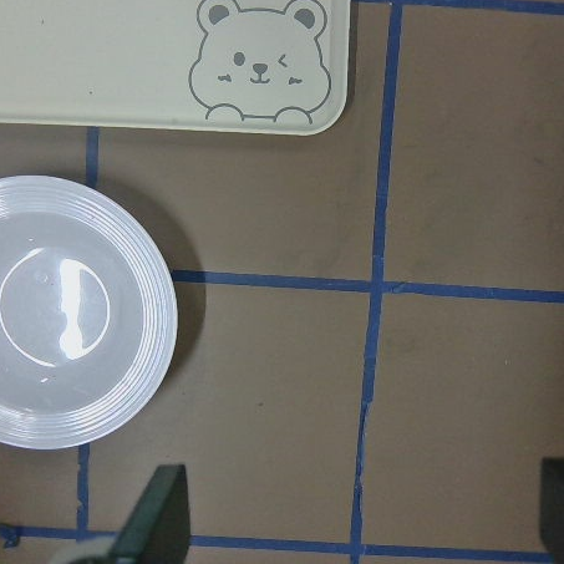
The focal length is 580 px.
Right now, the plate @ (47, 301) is 41 cm from the gripper tips.
